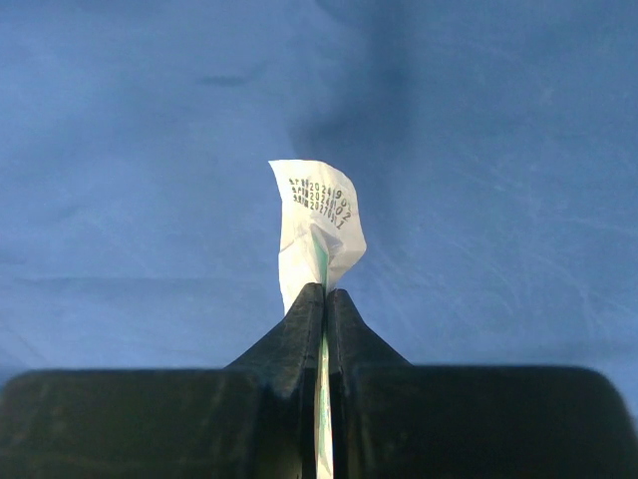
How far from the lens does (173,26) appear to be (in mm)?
159

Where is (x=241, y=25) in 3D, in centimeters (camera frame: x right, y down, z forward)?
(-2.7, -7.6, 15.4)

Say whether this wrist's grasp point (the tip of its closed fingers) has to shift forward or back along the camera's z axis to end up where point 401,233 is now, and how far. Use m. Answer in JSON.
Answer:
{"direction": "forward", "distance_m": 0.052}

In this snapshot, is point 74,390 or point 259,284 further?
point 259,284

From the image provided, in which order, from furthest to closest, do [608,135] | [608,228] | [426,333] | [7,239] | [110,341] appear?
[110,341], [7,239], [426,333], [608,228], [608,135]

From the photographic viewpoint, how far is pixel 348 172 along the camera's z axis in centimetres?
18.5

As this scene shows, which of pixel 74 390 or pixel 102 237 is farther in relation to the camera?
pixel 102 237

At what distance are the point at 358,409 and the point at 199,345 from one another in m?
0.293

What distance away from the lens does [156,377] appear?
34mm

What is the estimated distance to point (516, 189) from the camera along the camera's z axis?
17.3 cm

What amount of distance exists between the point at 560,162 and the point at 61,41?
20.1 cm

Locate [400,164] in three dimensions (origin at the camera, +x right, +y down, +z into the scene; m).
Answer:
(0.034, -0.031, 0.177)

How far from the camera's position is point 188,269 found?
25.4 cm

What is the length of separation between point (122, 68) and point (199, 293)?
137 mm

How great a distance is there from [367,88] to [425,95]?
0.070ft

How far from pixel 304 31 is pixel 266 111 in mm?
36

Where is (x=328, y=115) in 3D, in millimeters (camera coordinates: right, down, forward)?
(4, -49, 169)

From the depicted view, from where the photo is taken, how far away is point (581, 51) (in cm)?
13.5

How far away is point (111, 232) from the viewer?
0.806ft

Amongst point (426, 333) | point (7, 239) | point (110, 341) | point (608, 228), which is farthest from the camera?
point (110, 341)

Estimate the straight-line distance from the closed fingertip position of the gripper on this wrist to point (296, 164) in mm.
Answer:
47

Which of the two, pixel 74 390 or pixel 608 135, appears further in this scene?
pixel 608 135

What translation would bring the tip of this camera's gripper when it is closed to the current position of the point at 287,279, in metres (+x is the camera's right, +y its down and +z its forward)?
(-0.013, -0.006, 0.001)

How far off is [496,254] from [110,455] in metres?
0.194

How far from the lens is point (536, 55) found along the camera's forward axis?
0.456ft

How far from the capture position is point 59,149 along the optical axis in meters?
0.212

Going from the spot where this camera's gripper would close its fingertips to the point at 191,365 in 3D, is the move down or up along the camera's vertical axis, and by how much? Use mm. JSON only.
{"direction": "down", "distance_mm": 76}
